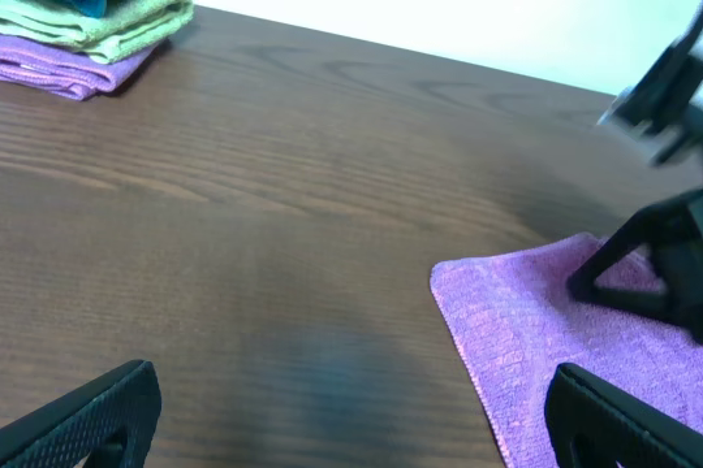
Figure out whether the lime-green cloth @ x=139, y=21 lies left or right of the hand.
left
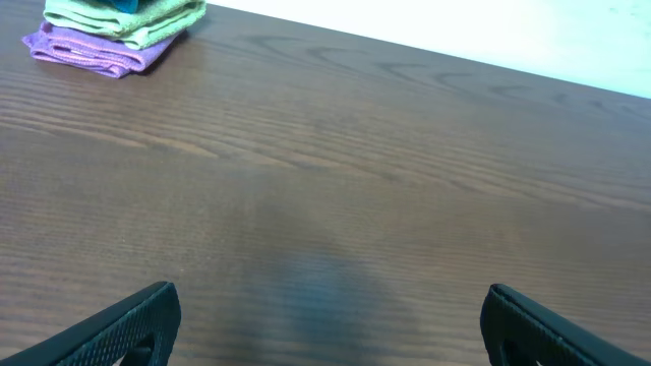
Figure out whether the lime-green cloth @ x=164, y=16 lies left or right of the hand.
left
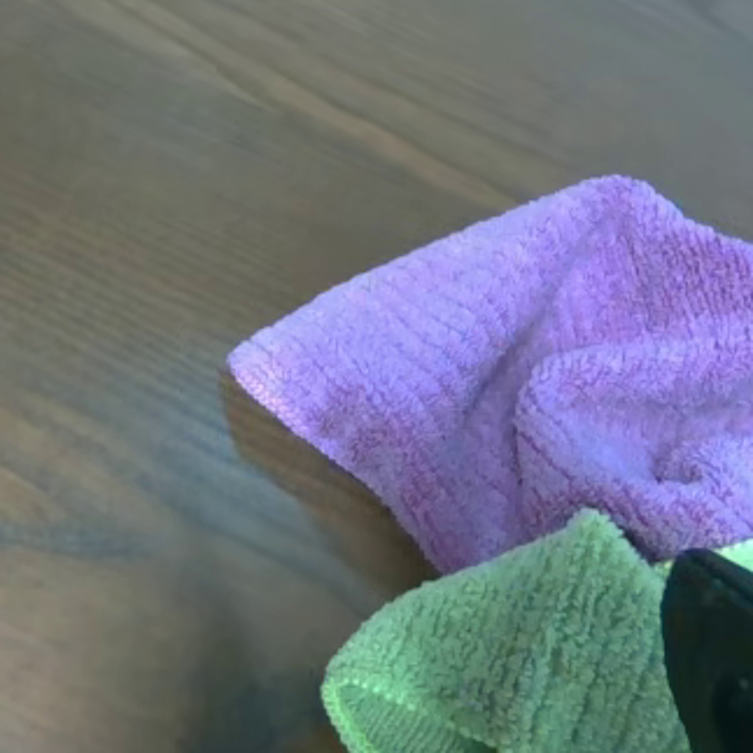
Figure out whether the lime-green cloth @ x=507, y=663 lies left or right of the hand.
right
